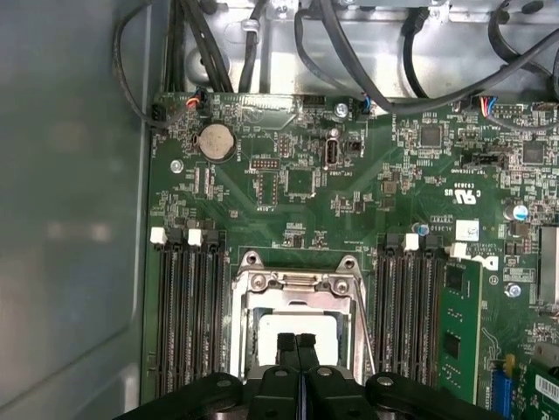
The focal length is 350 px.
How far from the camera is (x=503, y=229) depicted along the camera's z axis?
19.5 cm

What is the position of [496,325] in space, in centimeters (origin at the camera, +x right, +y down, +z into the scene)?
(12.4, 6.3, 19.4)

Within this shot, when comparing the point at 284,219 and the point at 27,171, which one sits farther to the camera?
the point at 284,219

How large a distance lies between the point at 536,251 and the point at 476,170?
5.7 cm

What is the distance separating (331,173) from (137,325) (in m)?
0.141

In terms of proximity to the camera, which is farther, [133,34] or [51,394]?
[133,34]

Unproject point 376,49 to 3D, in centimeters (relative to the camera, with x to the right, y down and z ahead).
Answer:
(6.1, -10.1, 21.3)

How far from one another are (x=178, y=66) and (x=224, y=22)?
1.61 inches

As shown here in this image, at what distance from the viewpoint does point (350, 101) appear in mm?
199

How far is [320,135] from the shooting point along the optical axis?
19.9 cm

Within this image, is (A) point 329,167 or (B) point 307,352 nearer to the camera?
(B) point 307,352

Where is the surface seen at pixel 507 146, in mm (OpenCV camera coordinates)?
(130, -38, 193)

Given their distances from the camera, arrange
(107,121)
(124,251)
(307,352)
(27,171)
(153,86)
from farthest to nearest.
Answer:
(153,86)
(124,251)
(107,121)
(307,352)
(27,171)

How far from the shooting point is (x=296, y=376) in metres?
0.110

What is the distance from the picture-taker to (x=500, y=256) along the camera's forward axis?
19.4cm

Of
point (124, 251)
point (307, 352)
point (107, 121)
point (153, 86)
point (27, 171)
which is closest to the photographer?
point (27, 171)

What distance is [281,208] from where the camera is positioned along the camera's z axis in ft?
0.655

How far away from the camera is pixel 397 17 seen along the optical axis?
211mm

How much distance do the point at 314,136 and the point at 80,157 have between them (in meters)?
0.119

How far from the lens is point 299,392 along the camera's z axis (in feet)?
0.350

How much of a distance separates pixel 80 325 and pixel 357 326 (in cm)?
13.9

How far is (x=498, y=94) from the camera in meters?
0.205

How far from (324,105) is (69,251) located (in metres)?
0.148
